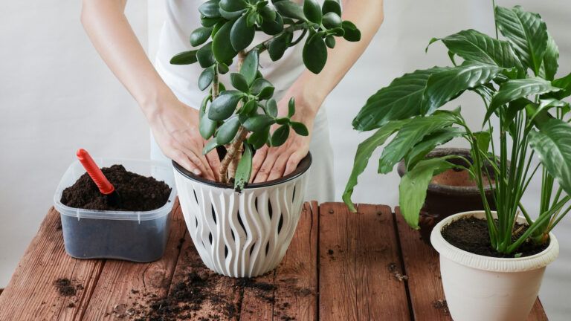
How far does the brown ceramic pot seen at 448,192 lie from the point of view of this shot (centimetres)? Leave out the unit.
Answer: 158.3
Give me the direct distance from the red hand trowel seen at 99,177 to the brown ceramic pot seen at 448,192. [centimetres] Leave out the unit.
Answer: 53.3
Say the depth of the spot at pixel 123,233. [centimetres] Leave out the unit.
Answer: 155.1
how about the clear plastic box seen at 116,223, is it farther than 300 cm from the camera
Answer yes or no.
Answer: no
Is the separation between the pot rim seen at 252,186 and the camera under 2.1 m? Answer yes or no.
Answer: yes
